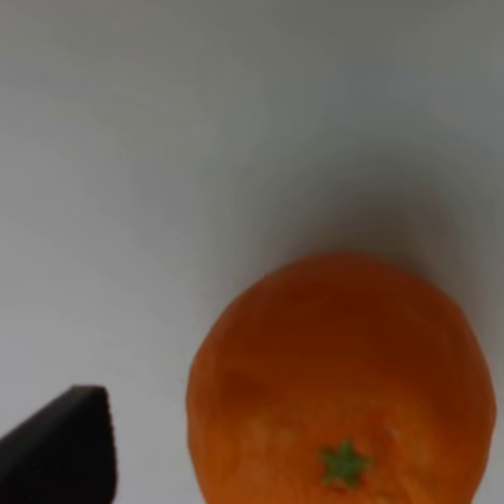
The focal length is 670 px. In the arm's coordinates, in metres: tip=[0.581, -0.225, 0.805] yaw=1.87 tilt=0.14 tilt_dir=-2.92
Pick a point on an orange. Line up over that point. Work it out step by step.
Orange: at (393, 431)
Where the gripper would land: (345, 269)
Gap right in the image ~ 0.009 m
Gap up in the image ~ -0.016 m
Image right, in the arm's axes = (cos(yaw), sin(yaw)) = (cos(1.87), sin(1.87)) = (-0.295, 0.956)
Image up, in the arm's axes = (-sin(yaw), cos(yaw)) = (-0.956, -0.295)
Move = gap right * image right + gap up * image up = 0.009 * (-0.295, 0.956) + (-0.016) * (-0.956, -0.295) = (0.013, 0.013) m
Target = tip + move = (0.581, -0.225) + (0.013, 0.013) = (0.594, -0.212) m
Distance to move = sqrt(0.013**2 + 0.013**2) = 0.018 m
Lined up to begin with (within 0.02 m)? 0.018 < 0.02, so yes
